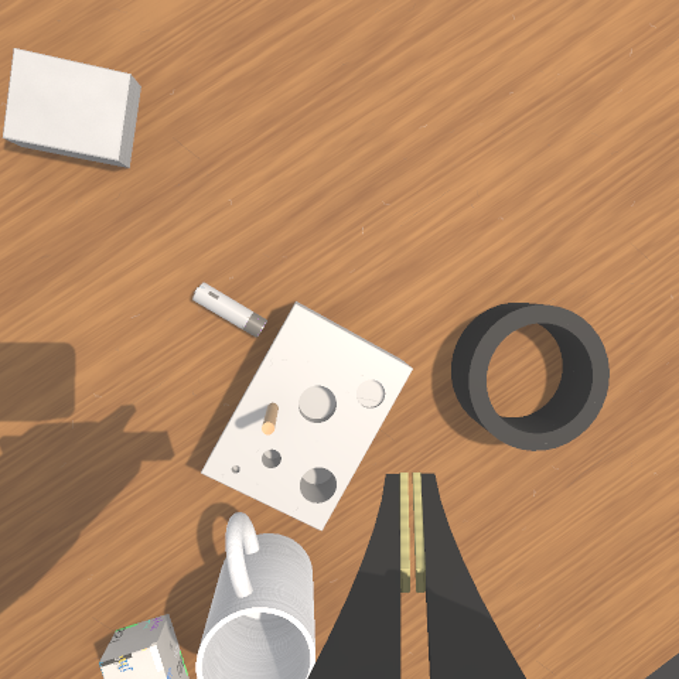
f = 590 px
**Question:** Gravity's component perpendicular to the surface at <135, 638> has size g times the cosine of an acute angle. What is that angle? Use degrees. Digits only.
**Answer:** 90

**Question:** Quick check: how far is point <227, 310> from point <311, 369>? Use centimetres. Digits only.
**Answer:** 7

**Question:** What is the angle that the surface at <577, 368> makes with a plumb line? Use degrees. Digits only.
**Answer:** 0

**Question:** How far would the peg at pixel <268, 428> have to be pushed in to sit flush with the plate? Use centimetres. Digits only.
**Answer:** 5

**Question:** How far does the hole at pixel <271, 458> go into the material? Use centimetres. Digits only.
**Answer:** 2

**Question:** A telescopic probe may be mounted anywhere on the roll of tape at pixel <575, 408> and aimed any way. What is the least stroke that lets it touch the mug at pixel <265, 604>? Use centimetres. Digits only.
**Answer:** 16

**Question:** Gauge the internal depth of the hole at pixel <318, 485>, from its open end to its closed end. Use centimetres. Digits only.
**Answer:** 4

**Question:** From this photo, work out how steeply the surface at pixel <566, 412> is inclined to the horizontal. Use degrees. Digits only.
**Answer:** 90

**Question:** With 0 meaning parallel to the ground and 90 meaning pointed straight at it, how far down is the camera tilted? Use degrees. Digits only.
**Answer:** 83

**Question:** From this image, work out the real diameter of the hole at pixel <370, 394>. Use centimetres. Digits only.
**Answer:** 2

